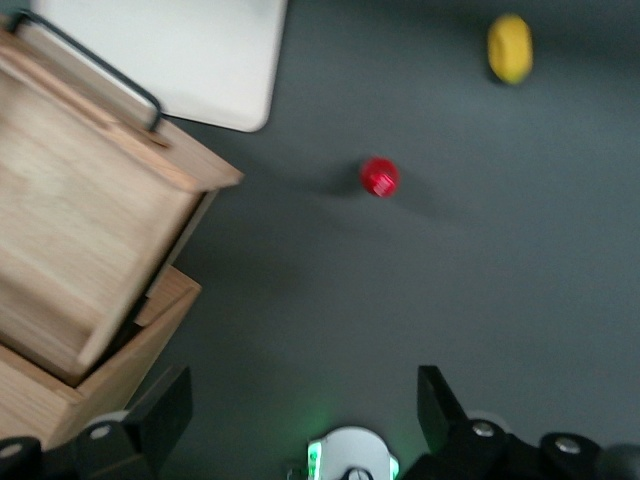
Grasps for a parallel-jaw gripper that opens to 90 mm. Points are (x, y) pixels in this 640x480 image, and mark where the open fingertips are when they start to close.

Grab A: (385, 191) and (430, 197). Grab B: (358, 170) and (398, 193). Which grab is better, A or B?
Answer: B

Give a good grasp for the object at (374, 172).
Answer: [[356, 183], [404, 176]]

